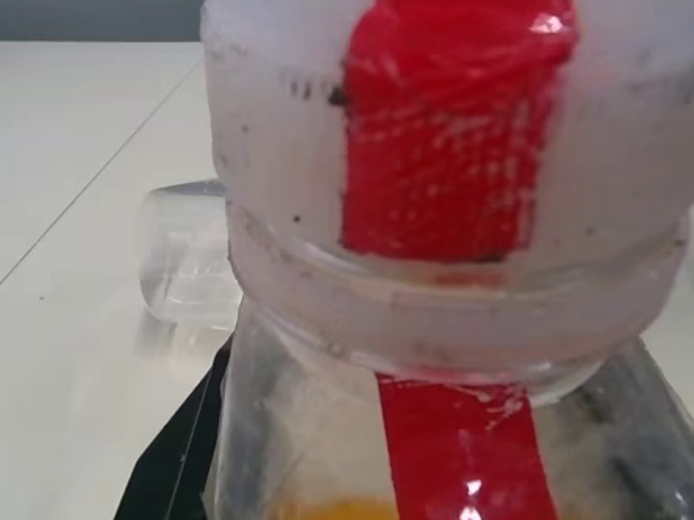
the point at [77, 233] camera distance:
33.7 centimeters
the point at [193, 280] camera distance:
25.1 centimeters
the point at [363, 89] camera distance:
6.2 centimeters
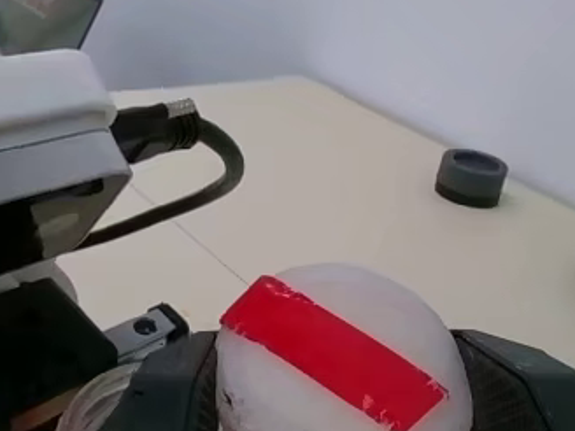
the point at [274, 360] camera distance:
8.9 centimeters
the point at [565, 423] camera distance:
7.0 centimeters
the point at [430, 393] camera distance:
8.6 centimeters
